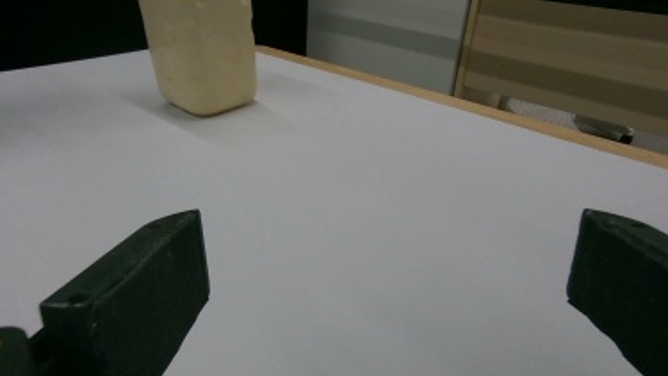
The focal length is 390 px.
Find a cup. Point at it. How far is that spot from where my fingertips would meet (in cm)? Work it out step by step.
Where the fingertips would meet: pixel (384, 221), depth ~ 11.2 cm
Cup: pixel (198, 45), depth ~ 34.5 cm
Forward = object depth - fingertip depth = 34.5 - 11.2 = 23.3 cm
Right of the fingertips ~ -14.8 cm
Down from the fingertips ~ -14.4 cm
Distance = sqrt(forward**2 + right**2 + down**2) = sqrt(23.3**2 + (-14.8)**2 + (-14.4)**2) = 31.1 cm
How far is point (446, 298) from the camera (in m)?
0.205
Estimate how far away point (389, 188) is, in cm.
29.6
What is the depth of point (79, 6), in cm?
83.1
